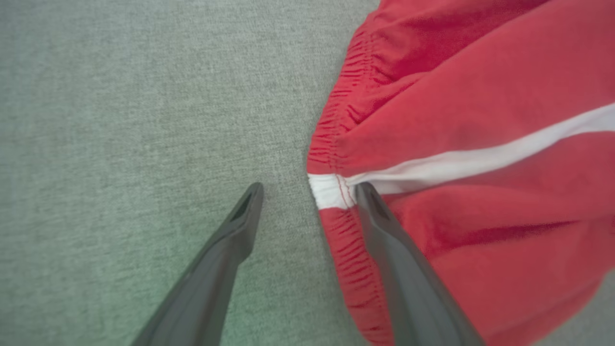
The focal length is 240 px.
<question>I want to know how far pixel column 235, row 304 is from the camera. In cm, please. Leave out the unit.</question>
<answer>9.2</answer>
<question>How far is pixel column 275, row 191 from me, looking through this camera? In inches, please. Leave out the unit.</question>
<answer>4.1</answer>
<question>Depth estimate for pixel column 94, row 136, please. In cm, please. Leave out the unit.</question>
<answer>9.6</answer>
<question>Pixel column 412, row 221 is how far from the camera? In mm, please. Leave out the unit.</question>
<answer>94</answer>
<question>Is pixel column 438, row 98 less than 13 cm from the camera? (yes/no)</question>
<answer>Yes.</answer>
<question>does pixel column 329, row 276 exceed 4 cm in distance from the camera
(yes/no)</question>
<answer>Yes.</answer>
